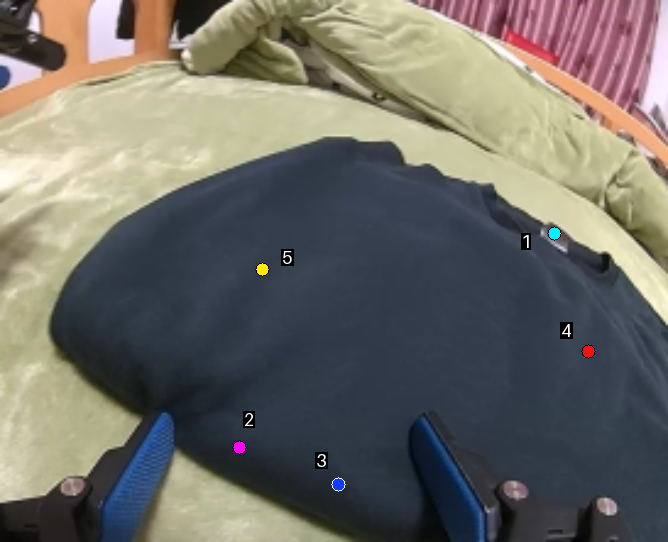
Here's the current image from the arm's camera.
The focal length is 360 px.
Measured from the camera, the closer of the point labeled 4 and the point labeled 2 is the point labeled 2.
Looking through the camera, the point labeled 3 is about 3.7 inches away.
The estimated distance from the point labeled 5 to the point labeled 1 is 12.7 inches.
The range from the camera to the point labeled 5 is 6.0 inches.
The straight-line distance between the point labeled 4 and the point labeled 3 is 6.1 inches.
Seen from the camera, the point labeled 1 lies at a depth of 12.9 inches.
